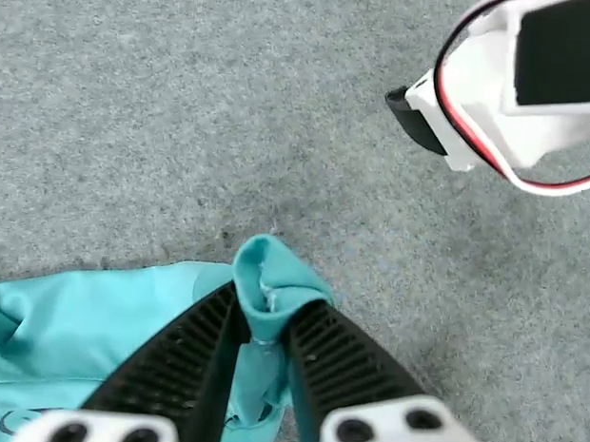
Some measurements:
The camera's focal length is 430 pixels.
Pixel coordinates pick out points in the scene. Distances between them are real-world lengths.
Euclidean the spot at pixel (280, 143)–the spot at pixel (178, 26) = 15.4 cm.
the spot at pixel (462, 301) z-depth = 36.2 cm.
the spot at pixel (229, 239)/the spot at pixel (58, 431) closer to camera = The spot at pixel (58, 431).
estimated 3D distance, the spot at pixel (348, 201) to the spot at pixel (58, 431) = 32.0 cm.
the spot at pixel (178, 26) observed depth = 40.9 cm.
the spot at pixel (559, 173) to the spot at pixel (229, 239) straight line = 32.3 cm.
